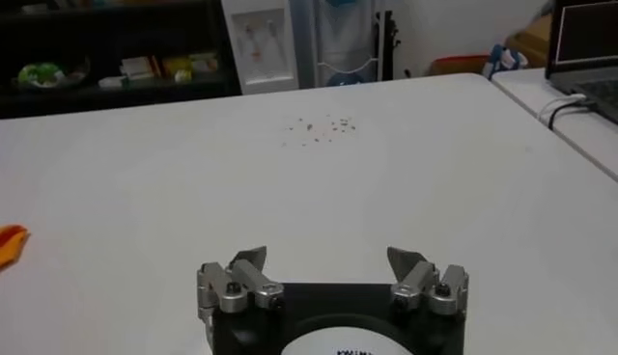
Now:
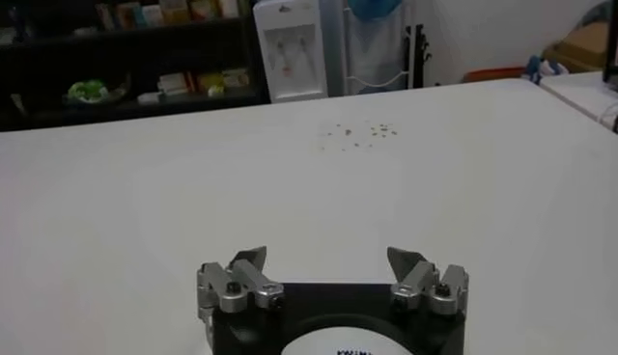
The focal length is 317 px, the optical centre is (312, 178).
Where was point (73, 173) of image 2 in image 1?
[26, 170]
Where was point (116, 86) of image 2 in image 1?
[73, 69]
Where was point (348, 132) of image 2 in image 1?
[309, 127]
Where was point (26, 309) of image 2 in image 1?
out of view
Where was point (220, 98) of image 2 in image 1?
[188, 84]
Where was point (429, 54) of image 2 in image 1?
[398, 41]
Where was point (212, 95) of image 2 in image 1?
[180, 80]
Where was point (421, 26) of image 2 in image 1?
[390, 12]
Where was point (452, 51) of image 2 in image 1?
[421, 38]
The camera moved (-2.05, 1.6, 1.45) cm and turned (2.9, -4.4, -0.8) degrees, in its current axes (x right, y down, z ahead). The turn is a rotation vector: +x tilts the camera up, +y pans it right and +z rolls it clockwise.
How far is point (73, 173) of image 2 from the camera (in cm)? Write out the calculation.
Match in image 1: (26, 170)
Lens distortion: small
Corrected for the turn = (26, 170) rotated by (-2.9, 4.4, 0.8) degrees = (67, 182)
Disparity in y = 182 - 173 = 9 px, too small to triangulate
Estimated depth ≈ 49.6 cm
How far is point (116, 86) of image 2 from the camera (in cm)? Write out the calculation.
Match in image 1: (73, 69)
Lens distortion: small
Corrected for the turn = (73, 69) rotated by (-2.9, 4.4, 0.8) degrees = (114, 89)
Disparity in y = 89 - 86 = 3 px, too small to triangulate
Estimated depth ≈ 187.3 cm
